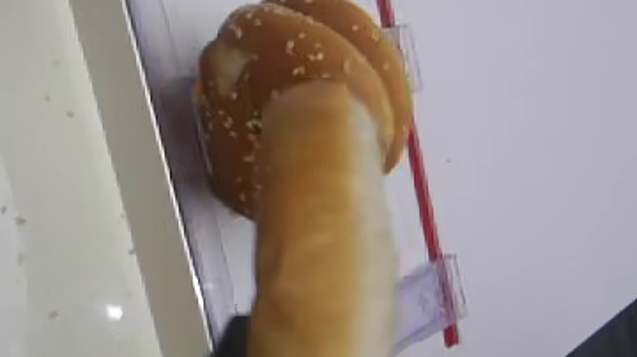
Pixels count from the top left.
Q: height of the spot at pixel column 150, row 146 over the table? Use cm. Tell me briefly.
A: It's 2.0 cm up.
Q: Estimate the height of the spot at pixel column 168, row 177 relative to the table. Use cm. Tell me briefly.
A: It's 2.4 cm up.
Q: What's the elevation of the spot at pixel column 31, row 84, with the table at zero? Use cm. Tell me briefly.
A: Its height is 0.0 cm.
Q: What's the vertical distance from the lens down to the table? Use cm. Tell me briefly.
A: The camera is at 30.0 cm.
